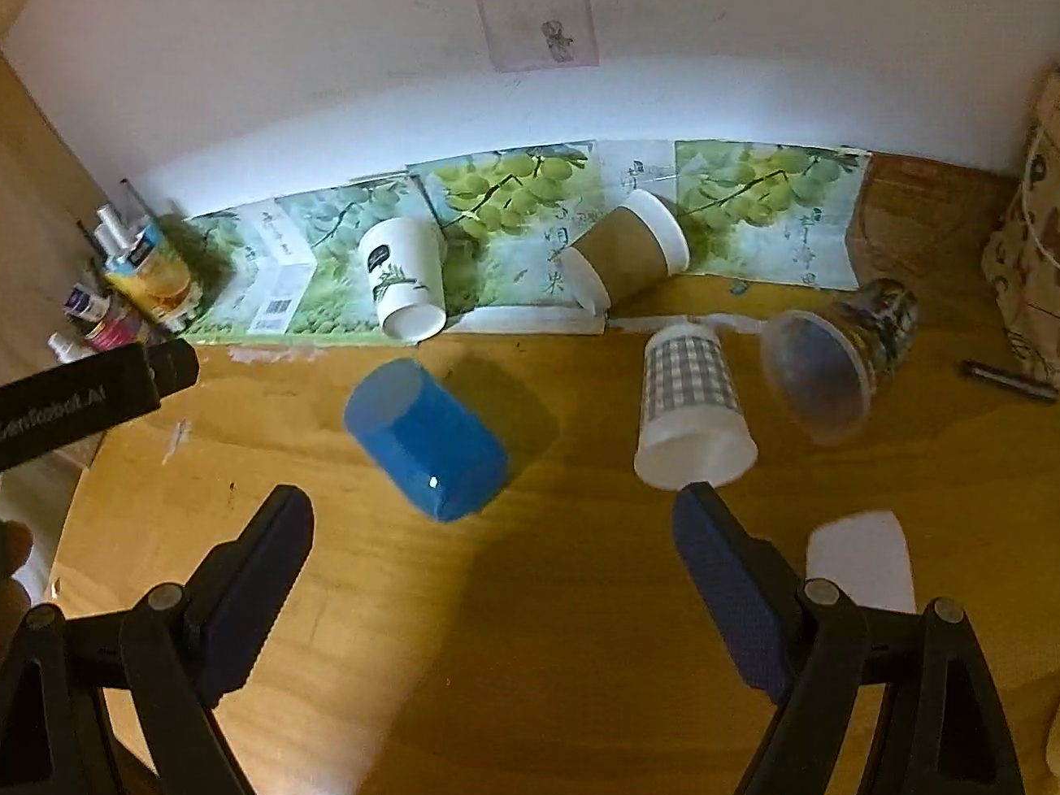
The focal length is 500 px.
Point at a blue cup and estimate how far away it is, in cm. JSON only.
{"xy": [428, 449], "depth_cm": 29.6}
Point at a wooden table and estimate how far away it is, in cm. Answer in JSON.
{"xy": [569, 632], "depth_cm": 26.0}
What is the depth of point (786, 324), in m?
0.275
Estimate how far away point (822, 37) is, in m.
0.220
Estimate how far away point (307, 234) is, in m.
0.486
